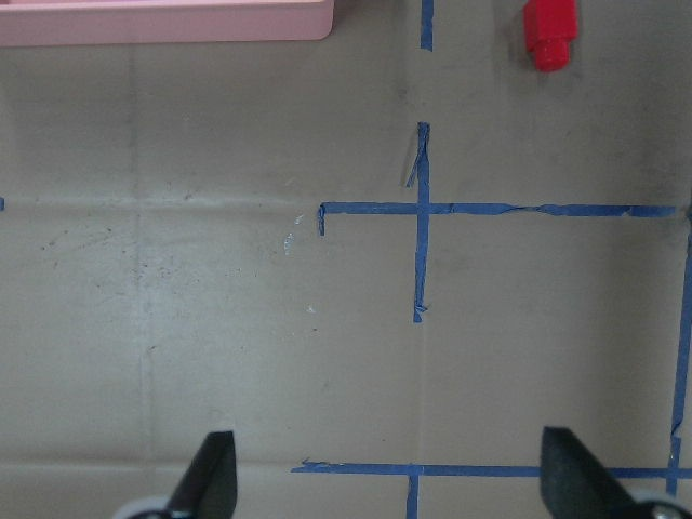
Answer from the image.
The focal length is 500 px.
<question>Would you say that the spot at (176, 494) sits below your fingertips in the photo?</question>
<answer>Yes</answer>
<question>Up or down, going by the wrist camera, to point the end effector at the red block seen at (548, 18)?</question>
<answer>Up</answer>
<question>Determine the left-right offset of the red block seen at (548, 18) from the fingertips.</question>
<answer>14.2 cm to the right</answer>
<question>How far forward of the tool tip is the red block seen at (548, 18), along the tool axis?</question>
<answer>Around 25.5 cm</answer>
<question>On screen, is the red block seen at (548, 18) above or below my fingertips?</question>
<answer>Above</answer>
